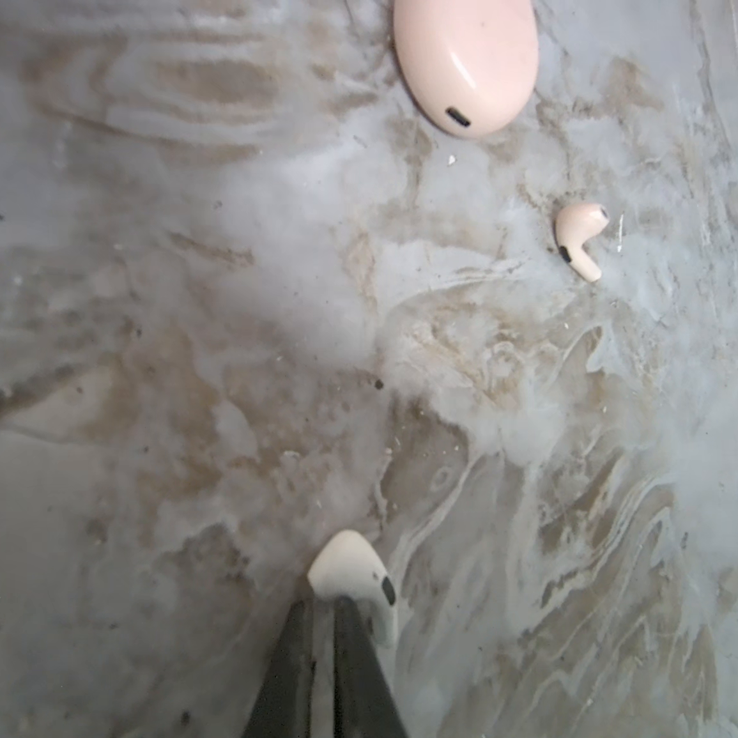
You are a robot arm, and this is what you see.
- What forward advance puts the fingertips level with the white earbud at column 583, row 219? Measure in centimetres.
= 10
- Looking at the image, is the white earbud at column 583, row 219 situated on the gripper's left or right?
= right
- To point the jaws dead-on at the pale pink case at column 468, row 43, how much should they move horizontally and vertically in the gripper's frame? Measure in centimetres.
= right: 4, then up: 11
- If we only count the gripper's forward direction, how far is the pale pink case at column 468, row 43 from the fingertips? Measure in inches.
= 3
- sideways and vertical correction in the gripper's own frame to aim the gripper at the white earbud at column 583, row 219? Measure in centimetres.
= right: 10, then up: 7
